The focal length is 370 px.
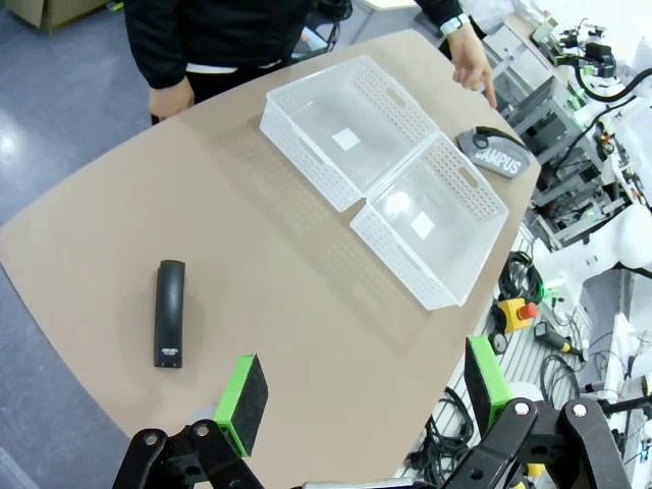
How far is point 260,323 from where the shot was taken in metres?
0.45

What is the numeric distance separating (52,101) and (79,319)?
5.315 ft

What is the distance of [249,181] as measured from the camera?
20.65 inches

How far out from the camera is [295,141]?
0.53 metres

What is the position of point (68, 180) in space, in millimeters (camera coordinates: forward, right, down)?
(399, -341, -92)

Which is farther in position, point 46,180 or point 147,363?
point 46,180

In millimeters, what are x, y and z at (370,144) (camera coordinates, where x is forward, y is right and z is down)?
(673, 82, -199)

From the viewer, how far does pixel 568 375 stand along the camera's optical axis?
0.91 m

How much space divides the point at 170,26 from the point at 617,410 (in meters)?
1.12

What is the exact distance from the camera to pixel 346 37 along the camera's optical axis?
220.8 centimetres

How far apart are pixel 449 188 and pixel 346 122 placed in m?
0.25

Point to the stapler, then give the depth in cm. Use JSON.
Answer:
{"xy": [169, 314], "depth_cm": 36.0}

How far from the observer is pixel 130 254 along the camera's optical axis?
410 mm

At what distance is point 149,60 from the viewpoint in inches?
19.22

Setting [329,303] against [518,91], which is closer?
[329,303]

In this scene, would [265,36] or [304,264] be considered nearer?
[304,264]

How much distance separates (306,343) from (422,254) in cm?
27.1

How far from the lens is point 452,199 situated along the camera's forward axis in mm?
722
